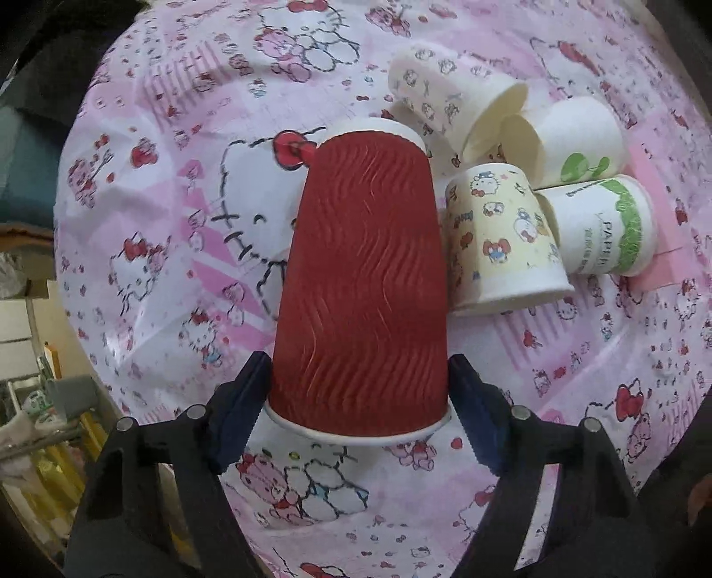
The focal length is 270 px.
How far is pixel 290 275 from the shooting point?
0.099 metres

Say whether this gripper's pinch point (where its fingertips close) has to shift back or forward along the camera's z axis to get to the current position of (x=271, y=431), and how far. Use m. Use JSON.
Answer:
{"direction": "forward", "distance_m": 0.027}

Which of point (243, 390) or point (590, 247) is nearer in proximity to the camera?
point (243, 390)

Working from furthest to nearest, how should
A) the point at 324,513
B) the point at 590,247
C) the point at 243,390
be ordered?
the point at 324,513 → the point at 590,247 → the point at 243,390

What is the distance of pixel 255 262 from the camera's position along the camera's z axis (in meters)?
0.164

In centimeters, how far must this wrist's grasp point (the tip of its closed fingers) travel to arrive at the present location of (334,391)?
4.9

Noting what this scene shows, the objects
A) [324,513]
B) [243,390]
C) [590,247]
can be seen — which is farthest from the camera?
[324,513]

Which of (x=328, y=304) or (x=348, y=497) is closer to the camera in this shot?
(x=328, y=304)

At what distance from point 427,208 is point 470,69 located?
0.303 feet

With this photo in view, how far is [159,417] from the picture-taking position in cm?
16.8

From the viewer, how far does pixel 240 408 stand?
75mm

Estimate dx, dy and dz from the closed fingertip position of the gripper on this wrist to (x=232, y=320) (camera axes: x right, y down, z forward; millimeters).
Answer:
(-80, -12, 31)

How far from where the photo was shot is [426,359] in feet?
0.292

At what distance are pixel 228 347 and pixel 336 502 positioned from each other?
13.6 centimetres

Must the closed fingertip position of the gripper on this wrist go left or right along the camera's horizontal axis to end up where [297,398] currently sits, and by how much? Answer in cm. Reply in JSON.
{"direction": "left", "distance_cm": 2.0}

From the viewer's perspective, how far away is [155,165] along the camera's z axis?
0.171 m

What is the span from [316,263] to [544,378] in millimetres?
177

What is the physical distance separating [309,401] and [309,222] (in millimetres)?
63

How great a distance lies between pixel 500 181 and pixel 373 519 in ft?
0.789

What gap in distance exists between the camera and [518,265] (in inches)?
3.93

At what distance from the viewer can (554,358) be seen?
6.13 inches

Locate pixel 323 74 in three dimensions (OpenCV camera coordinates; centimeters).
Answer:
(-2.7, -17.0, 17.3)

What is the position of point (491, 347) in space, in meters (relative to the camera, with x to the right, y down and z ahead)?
(0.087, 0.040, 0.159)

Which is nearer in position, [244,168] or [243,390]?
[243,390]

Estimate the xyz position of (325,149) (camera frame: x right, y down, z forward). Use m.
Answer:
(-0.013, -0.057, 0.106)

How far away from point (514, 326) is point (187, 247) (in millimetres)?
225

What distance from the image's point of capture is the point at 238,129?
0.167 m
